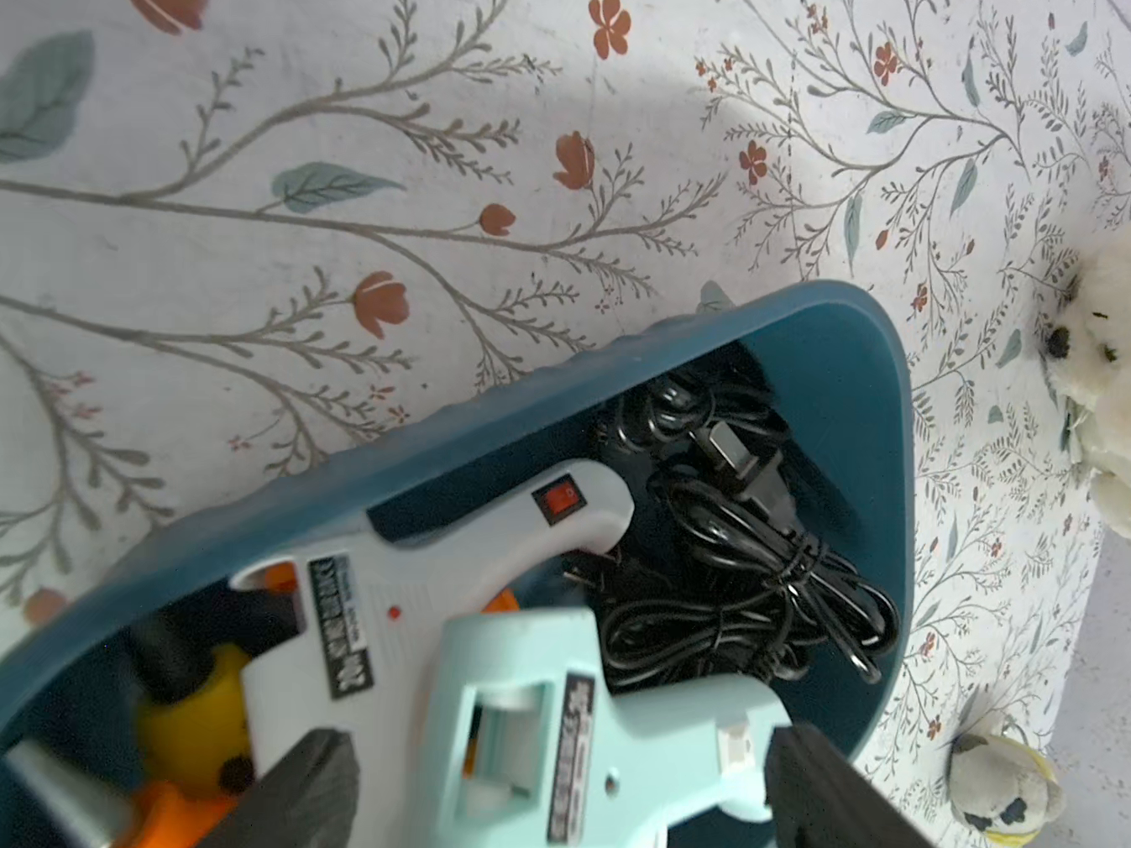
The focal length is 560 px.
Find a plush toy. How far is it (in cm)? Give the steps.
Pixel: (1003, 777)
Opposite edges: (971, 824), (1029, 748)
Size in the image = sqrt((1029 - 971)^2 + (824 - 748)^2) = 96 px
Actual size ≈ 6.8 cm
Depth = focal length * actual size / size in the image = 560 * 6.8 / 96 = 39.7 cm
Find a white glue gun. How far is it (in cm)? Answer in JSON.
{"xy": [348, 679], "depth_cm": 11.6}
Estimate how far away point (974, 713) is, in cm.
41.0
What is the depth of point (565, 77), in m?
0.164
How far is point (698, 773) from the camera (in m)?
0.123
